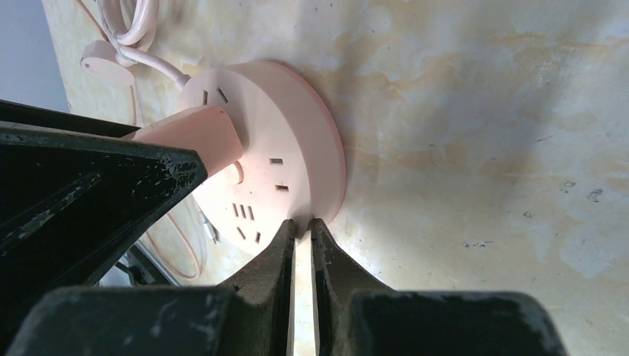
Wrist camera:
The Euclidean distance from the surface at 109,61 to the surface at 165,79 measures 3.8 centimeters.
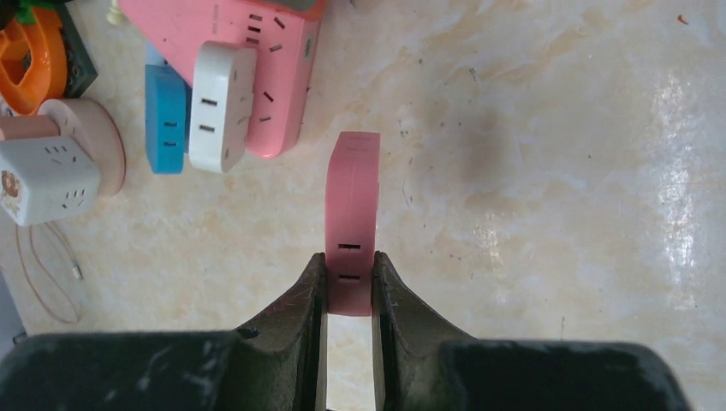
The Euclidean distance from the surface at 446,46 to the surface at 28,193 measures 33.5 centimeters.
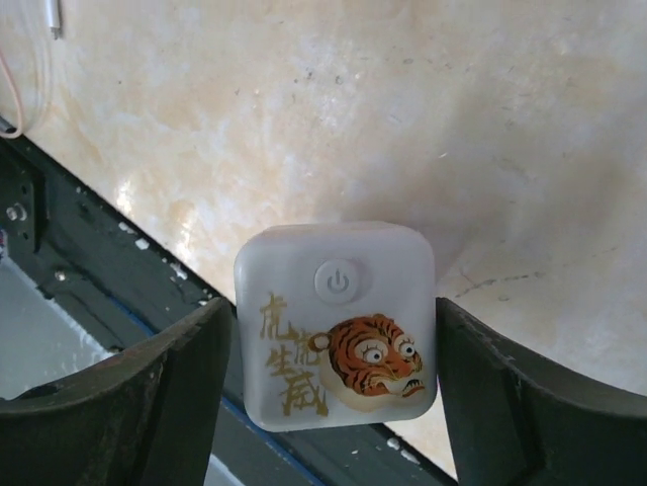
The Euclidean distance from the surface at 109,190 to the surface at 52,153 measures 6.0 centimeters.
